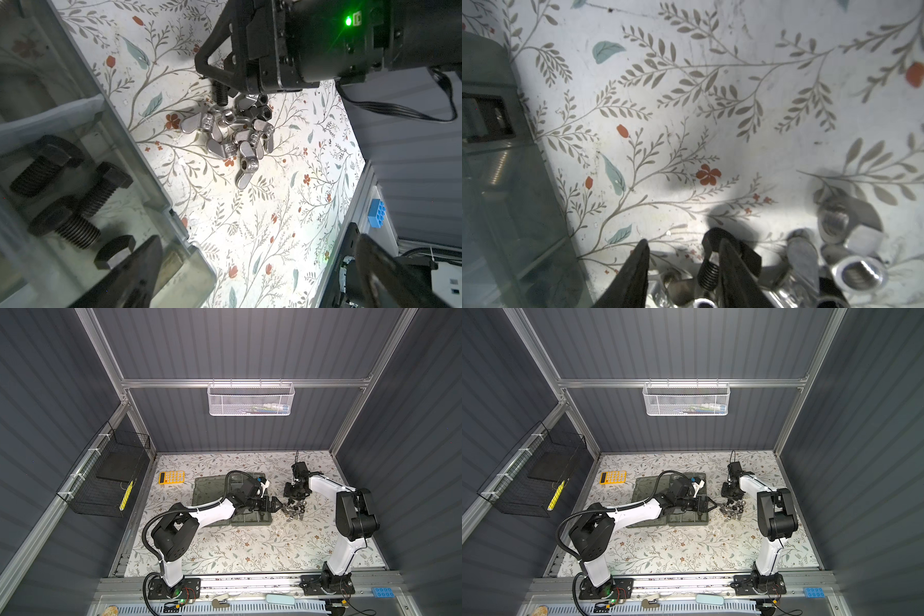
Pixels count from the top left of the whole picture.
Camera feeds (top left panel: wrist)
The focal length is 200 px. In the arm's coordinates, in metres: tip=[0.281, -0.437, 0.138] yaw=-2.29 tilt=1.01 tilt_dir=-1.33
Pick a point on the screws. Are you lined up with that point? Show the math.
Screws: at (43, 168)
Going straight down, the gripper lands at: (188, 230)
Offset right in the picture ≈ -0.086 m
Offset up in the picture ≈ 0.039 m
Picture right, in the arm's axes = (cos(yaw), sin(yaw)) = (cos(-2.29), sin(-2.29)) = (-0.659, -0.752)
Picture up, in the arm's axes = (-sin(yaw), cos(yaw)) = (0.752, -0.659)
Move = offset right × picture right + offset up × picture up = -0.086 × (-0.659, -0.752) + 0.039 × (0.752, -0.659) = (0.086, 0.039) m
Goal = tip + move = (0.281, -0.437) + (0.086, 0.039) = (0.367, -0.398) m
Distance to move = √(0.086² + 0.039²) = 0.094 m
Lined up (within 0.02 m)? 0.094 ≥ 0.02, so no
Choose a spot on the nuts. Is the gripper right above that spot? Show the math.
Nuts: at (226, 148)
Going straight down, the gripper lands at: (188, 230)
Offset right in the picture ≈ 0.047 m
Offset up in the picture ≈ 0.071 m
Picture right, in the arm's axes = (cos(yaw), sin(yaw)) = (cos(-2.29), sin(-2.29)) = (-0.659, -0.752)
Picture up, in the arm's axes = (-sin(yaw), cos(yaw)) = (0.752, -0.659)
Move = offset right × picture right + offset up × picture up = 0.047 × (-0.659, -0.752) + 0.071 × (0.752, -0.659) = (0.022, -0.082) m
Goal = tip + move = (0.281, -0.437) + (0.022, -0.082) = (0.303, -0.519) m
Distance to move = √(0.022² + (-0.082)²) = 0.085 m
Lined up (within 0.02 m)? 0.085 ≥ 0.02, so no
